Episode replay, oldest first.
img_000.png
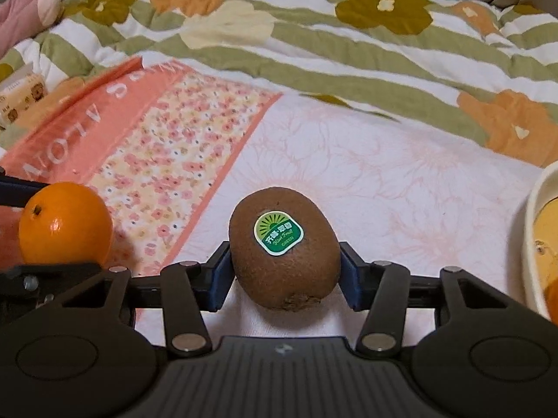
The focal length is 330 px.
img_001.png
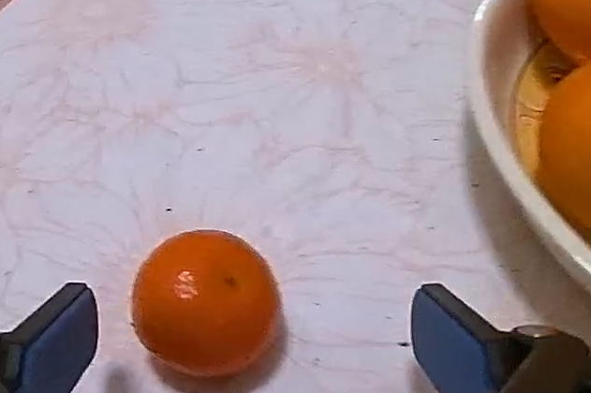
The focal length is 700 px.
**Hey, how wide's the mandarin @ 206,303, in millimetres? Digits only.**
37

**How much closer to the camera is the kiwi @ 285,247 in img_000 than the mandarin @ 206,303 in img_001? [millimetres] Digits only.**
43

